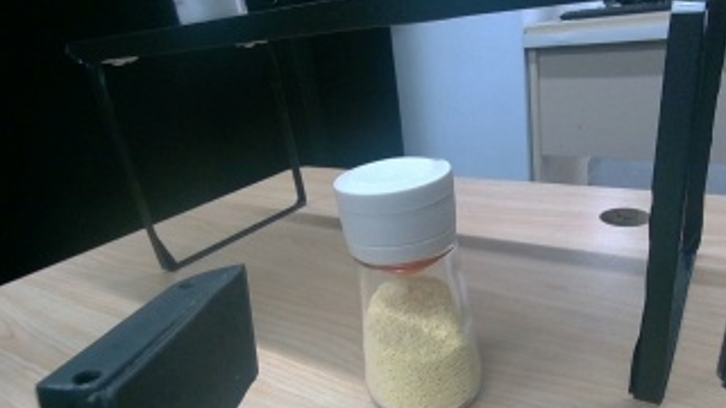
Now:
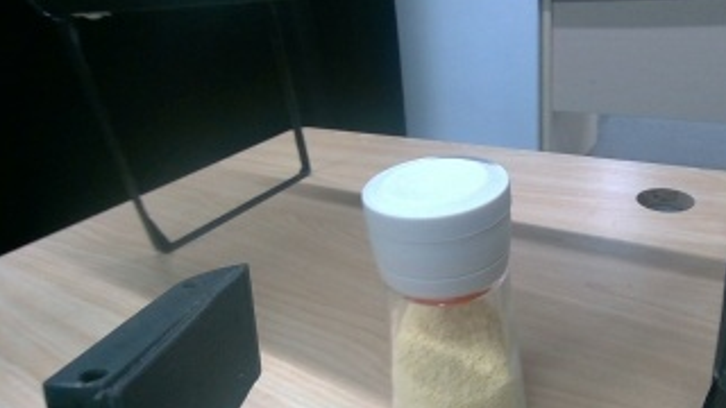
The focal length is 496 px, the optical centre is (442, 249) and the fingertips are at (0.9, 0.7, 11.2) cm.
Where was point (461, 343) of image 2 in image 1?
[421, 315]
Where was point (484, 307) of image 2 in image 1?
[442, 288]
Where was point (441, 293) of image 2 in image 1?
[396, 259]
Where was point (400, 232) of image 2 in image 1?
[362, 207]
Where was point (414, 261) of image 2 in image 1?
[373, 231]
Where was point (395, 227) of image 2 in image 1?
[359, 204]
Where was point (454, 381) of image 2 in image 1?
[414, 344]
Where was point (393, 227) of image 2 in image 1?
[357, 204]
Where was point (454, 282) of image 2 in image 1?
[406, 248]
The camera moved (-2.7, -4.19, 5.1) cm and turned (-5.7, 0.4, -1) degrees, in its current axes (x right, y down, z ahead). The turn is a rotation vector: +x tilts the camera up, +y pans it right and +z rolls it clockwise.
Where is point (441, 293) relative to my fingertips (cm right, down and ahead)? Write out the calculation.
Same point in image 1: (396, 259)
Lens distortion: small
With the camera's turn undone = (396, 259) rotated by (5.7, -0.4, 1) degrees = (393, 209)
Disparity in y = 209 - 293 = -84 px
Pixels from centre = 209 - 249 = -40 px
Depth = (focal length × move down - pixels from centre × move ahead) / disparity = (496 × (-4.19) - (-40) × 5.1) / (-84) = (-2078.24 - (-204)) / (-84) = -1874.24 / (-84) = 22.3 cm
Right of the camera = (x - centre x) × depth / focal length = (441 - 442) × 22.3 / 496 = 0.0 cm
Down from the camera = (y - centre y) × depth / focal length = (293 - 249) × 22.3 / 496 = 2.0 cm
Offset = (right, down, depth) - fingertips = (0.0, 2.0, 22.3) - (0.9, 0.7, 11.2) = (-0.9, 1.3, 11.1) cm
Between the fingers? no
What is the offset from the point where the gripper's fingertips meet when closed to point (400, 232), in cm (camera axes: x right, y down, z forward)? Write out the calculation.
Same point in image 1: (362, 207)
Lens distortion: small
With the camera's turn undone = (362, 207) rotated by (5.7, -0.4, 1) degrees = (359, 155)
Disparity in y = 155 - 232 = -77 px
Pixels from centre = 155 - 249 = -94 px
Depth = (focal length × move down - pixels from centre × move ahead) / disparity = (496 × (-4.19) - (-94) × 5.1) / (-77) = (-2078.24 - (-479.4)) / (-77) = -1598.84 / (-77) = 20.8 cm
Right of the camera = (x - centre x) × depth / focal length = (400 - 442) × 20.8 / 496 = -1.8 cm
Down from the camera = (y - centre y) × depth / focal length = (232 - 249) × 20.8 / 496 = -0.7 cm
Offset = (right, down, depth) - fingertips = (-1.8, -0.7, 20.8) - (0.9, 0.7, 11.2) = (-2.7, -1.4, 9.6) cm
Between the fingers? no
